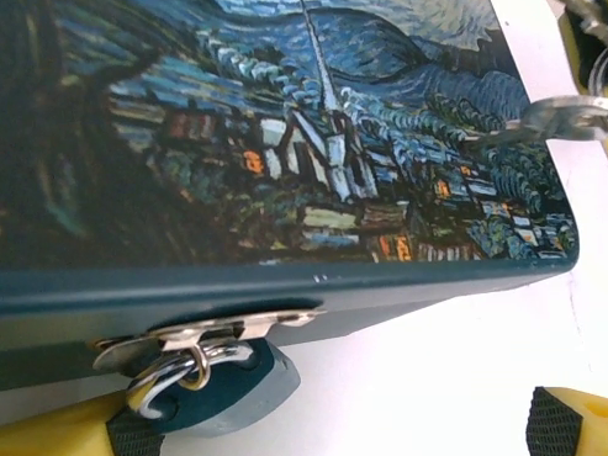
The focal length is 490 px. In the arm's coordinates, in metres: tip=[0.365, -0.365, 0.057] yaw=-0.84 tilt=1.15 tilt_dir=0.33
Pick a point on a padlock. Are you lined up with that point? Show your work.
Padlock: pixel (241, 391)
Spot straight below the gripper: (241, 436)
Error right in the picture ≈ -0.023 m
Error up in the picture ≈ 0.000 m
Picture right, in the arm's axes = (cos(yaw), sin(yaw)) = (cos(-0.84), sin(-0.84)) = (0.667, -0.745)
Picture up, in the arm's axes = (-sin(yaw), cos(yaw)) = (0.745, 0.667)
Move = error right × picture right + error up × picture up = -0.023 × (0.667, -0.745) + 0.000 × (0.745, 0.667) = (-0.015, 0.017) m
Goal = tip + move = (0.365, -0.365) + (-0.015, 0.017) = (0.350, -0.348) m
Length of the move = √((-0.015)² + 0.017²) = 0.023 m
Lined up (within 0.02 m)? 0.023 ≥ 0.02, so no
